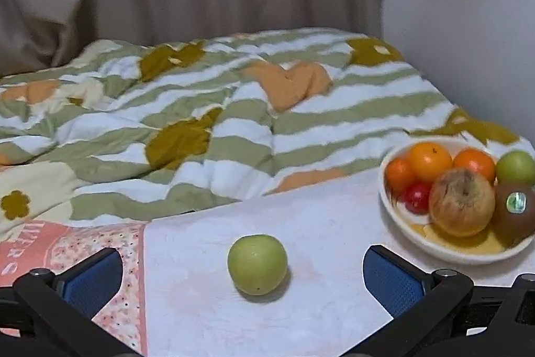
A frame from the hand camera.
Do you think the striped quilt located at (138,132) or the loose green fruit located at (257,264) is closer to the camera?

The loose green fruit is the nearer one.

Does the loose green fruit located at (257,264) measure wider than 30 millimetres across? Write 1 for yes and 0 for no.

1

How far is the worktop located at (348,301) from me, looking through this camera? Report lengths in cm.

About 33.4 centimetres.

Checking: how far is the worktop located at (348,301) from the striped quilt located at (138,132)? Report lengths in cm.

Around 66.9 centimetres, point to point.

